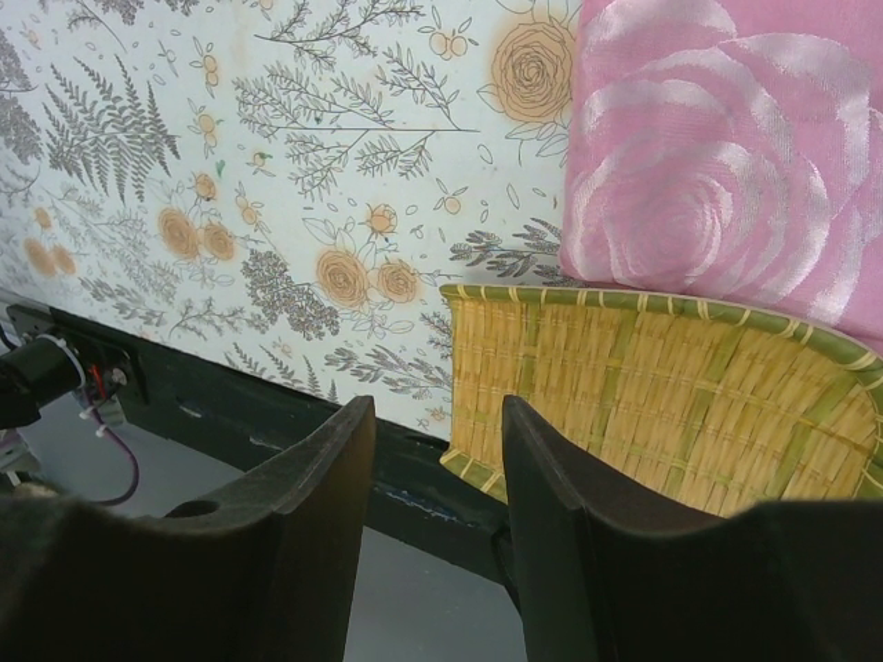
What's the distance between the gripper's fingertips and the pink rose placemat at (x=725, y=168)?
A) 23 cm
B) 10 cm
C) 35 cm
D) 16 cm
D)
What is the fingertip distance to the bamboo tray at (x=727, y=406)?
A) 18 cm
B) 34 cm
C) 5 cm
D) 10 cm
A)
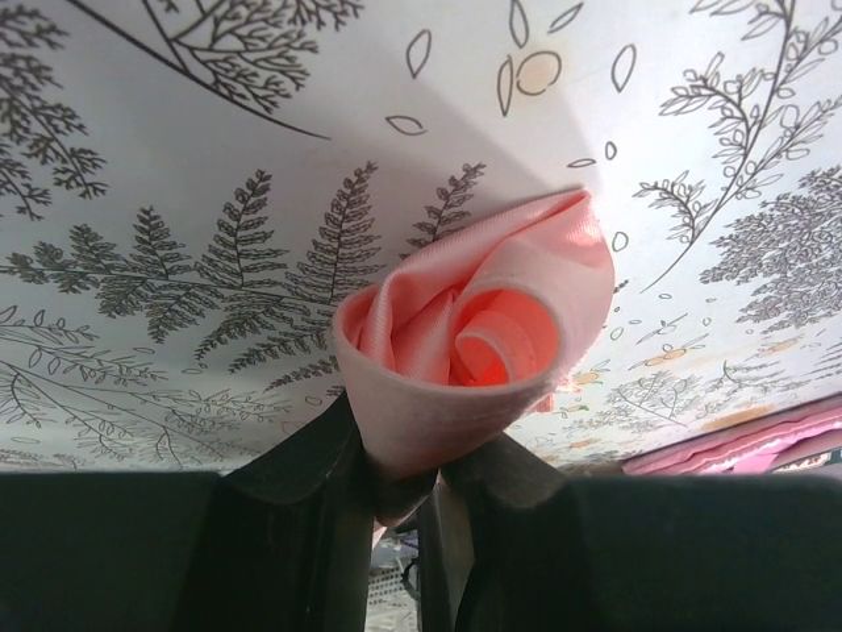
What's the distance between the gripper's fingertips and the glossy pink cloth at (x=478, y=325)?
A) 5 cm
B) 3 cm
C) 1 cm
A)
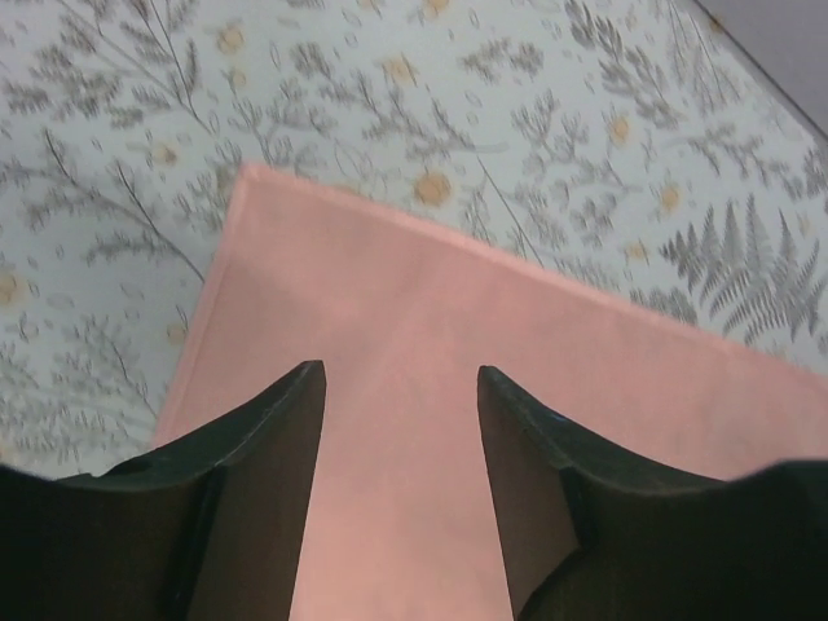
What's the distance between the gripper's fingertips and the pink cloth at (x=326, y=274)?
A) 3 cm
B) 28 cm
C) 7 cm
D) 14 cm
D)
